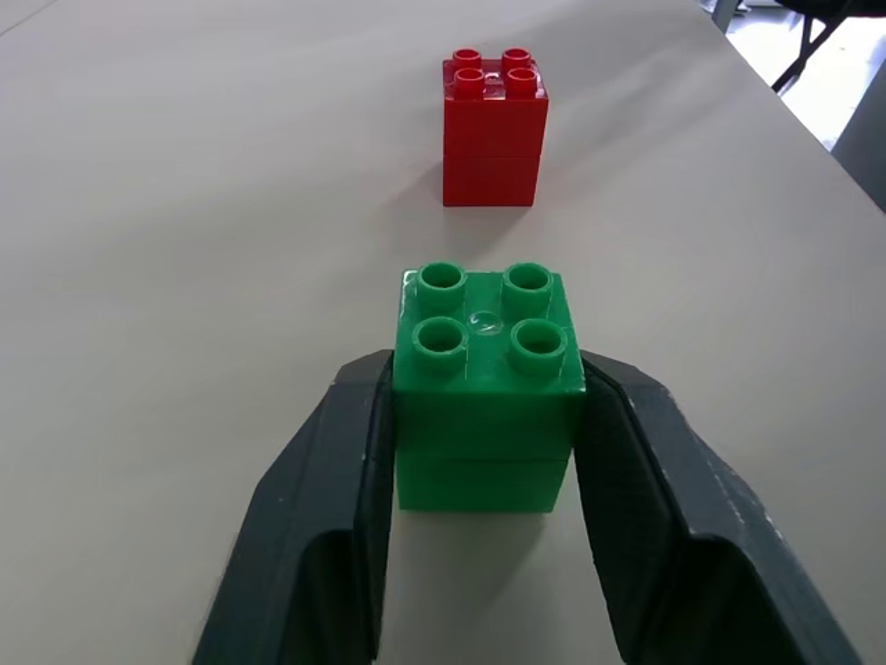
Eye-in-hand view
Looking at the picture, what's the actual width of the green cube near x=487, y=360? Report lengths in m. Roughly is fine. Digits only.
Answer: 0.03
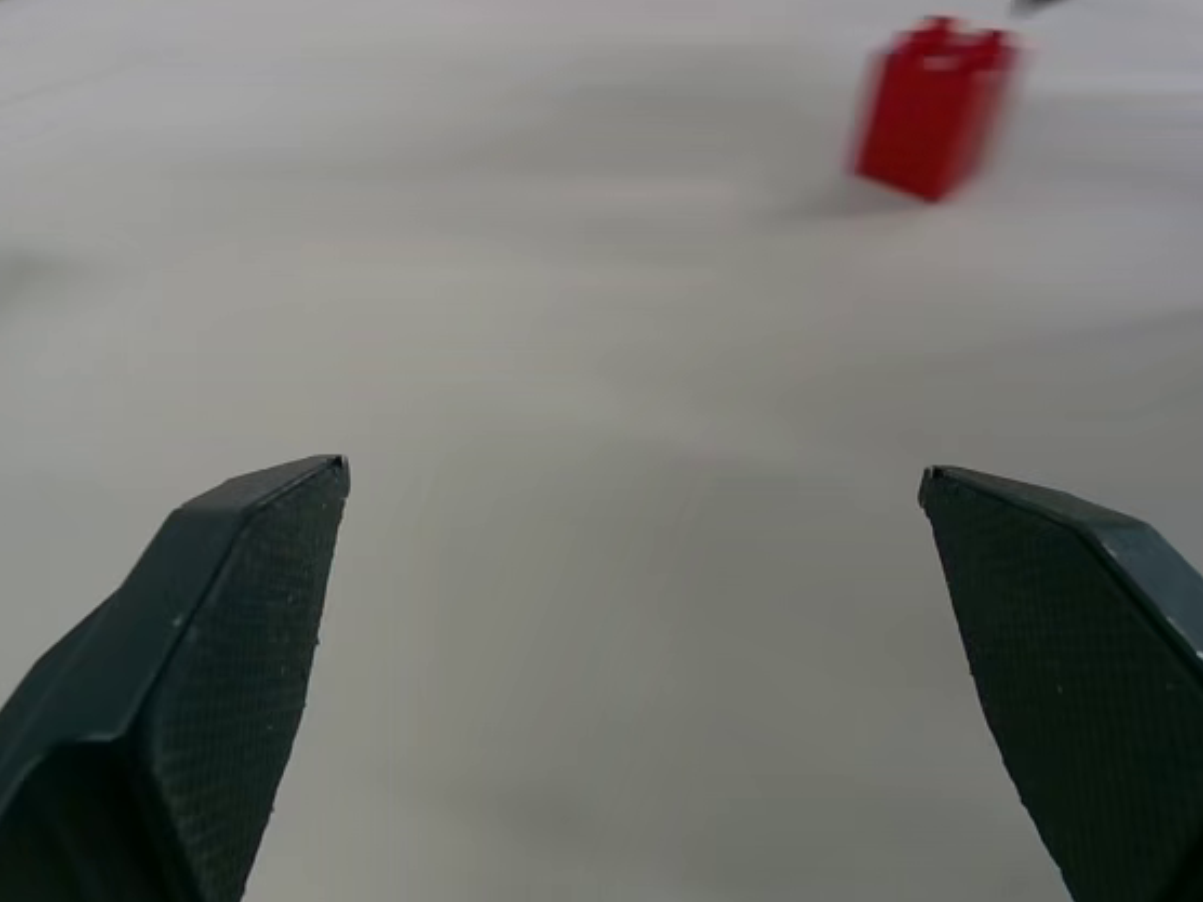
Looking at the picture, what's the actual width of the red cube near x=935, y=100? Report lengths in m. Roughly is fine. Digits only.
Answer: 0.04
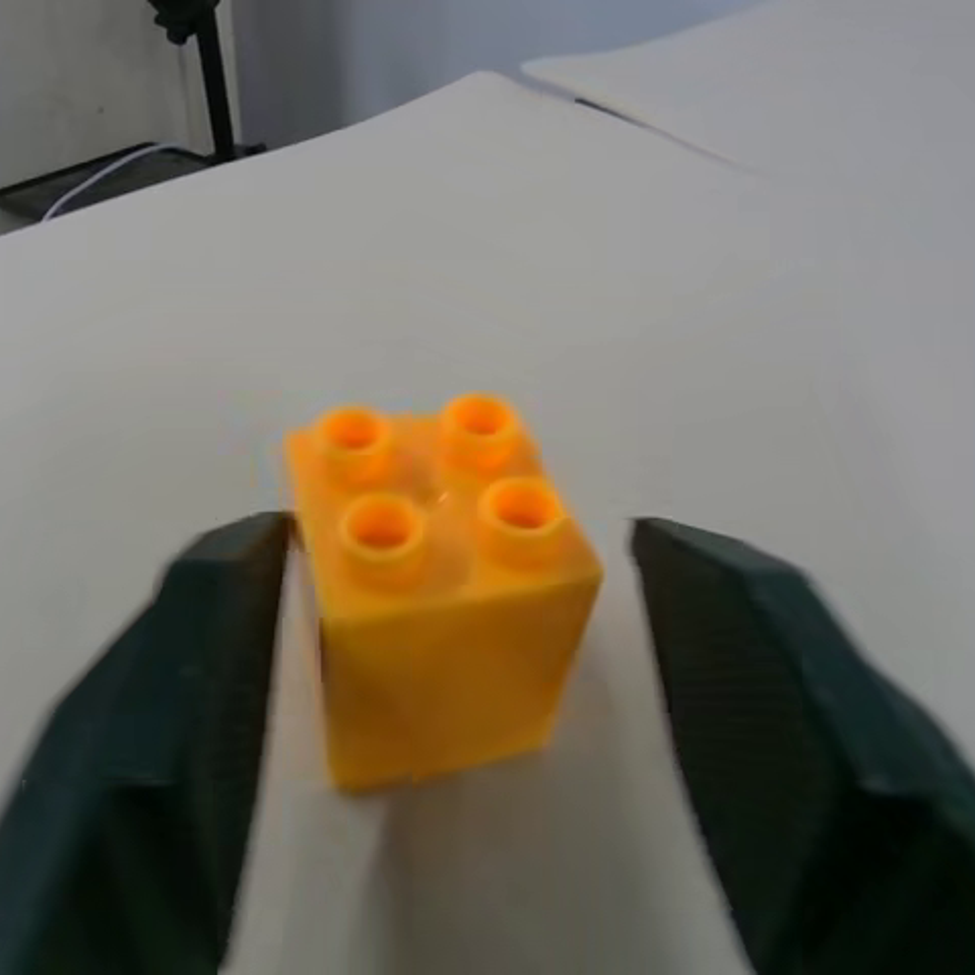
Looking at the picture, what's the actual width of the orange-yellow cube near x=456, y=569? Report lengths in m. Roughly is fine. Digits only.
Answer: 0.03
